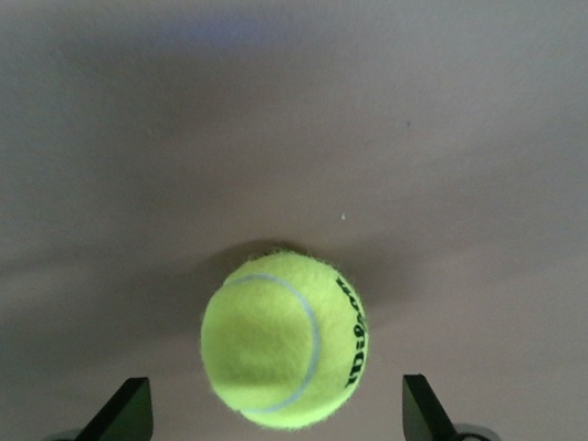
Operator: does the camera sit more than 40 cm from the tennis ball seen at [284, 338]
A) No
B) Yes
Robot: A)
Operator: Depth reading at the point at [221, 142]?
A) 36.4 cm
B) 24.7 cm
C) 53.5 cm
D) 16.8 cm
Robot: D)
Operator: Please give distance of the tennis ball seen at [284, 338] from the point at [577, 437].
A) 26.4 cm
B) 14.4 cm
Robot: A)
